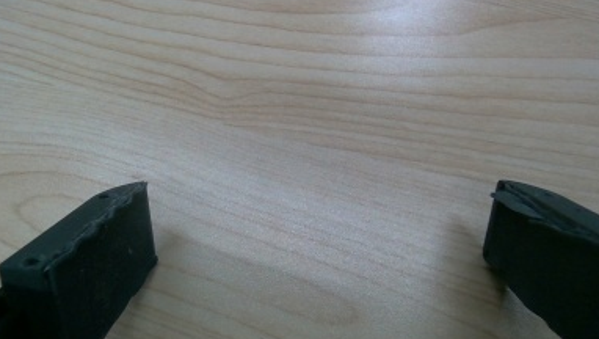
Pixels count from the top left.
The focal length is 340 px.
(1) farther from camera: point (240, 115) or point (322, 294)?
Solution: The farther one is point (240, 115).
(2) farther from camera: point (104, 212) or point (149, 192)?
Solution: The farther one is point (149, 192).
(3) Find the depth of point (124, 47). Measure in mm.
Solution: Around 131 millimetres.
